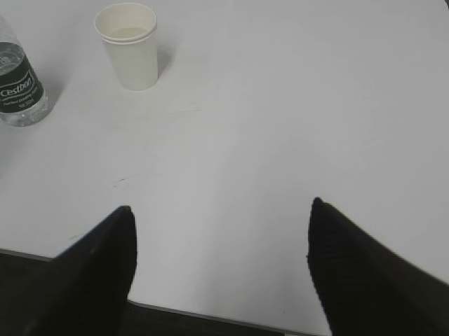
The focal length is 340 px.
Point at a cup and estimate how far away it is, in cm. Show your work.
Pixel: (130, 45)
Edges: (104, 47), (156, 46)
Apparent size = √((156 - 104)² + (47 - 46)²) = 52 px
True size ≈ 5.8 cm
Distance = focal length · true size / apparent size = 340 · 5.8 / 52 = 37.9 cm
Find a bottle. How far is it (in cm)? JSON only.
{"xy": [19, 80], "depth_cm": 36.6}
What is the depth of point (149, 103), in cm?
43.9
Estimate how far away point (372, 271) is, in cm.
7.8
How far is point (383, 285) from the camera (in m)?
0.07
